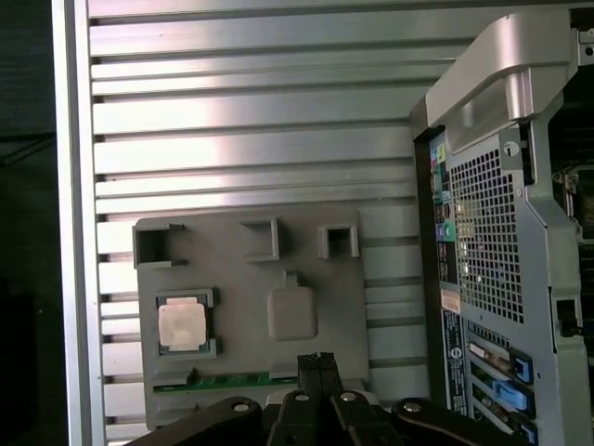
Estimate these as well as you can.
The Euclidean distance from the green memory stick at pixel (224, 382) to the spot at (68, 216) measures 0.224 metres.
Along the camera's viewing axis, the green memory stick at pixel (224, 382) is 0.338 metres out.
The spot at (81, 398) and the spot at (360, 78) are 0.422 metres apart.
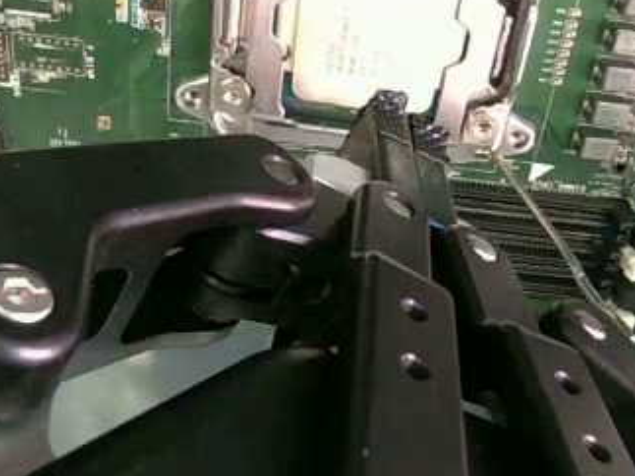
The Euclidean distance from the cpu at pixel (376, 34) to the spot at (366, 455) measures 0.150 metres.
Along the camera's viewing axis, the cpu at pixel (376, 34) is 0.200 metres out.
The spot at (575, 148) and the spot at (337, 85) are 0.072 metres apart.
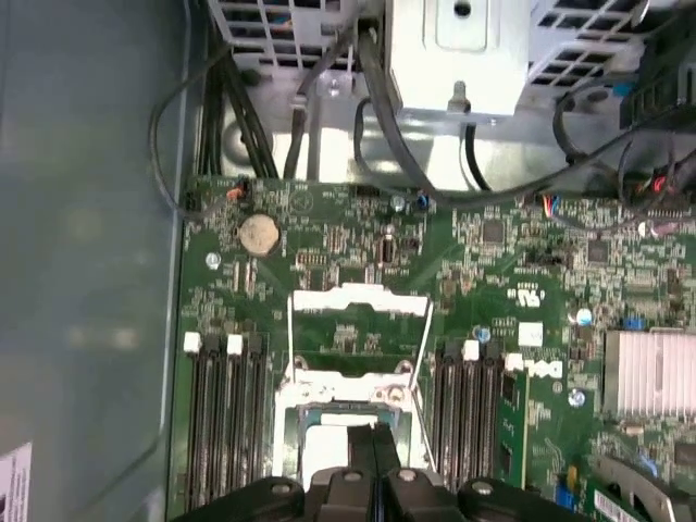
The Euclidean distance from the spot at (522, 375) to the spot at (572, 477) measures 0.069 metres.
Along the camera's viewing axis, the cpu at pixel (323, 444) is 0.214 metres out.
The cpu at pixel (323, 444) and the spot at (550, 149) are 0.204 metres apart.
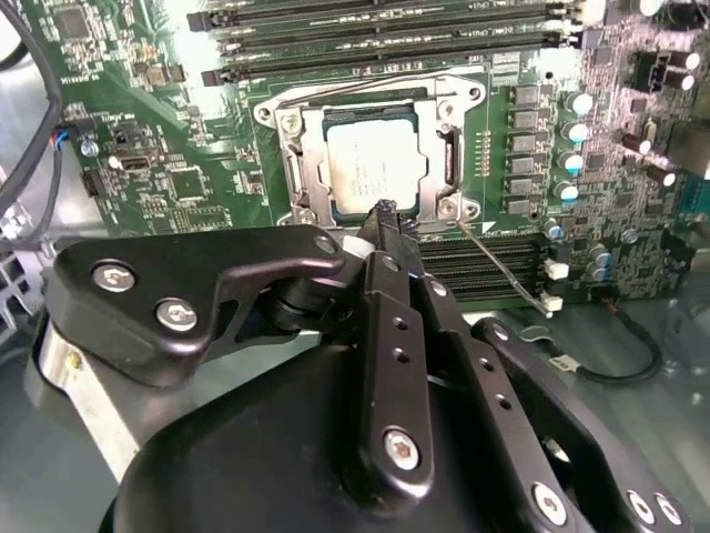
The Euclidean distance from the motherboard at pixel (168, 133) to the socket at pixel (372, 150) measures 0.096 metres.
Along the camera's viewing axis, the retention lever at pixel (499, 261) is 0.231 metres out.
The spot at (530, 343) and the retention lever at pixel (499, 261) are 0.046 metres apart.
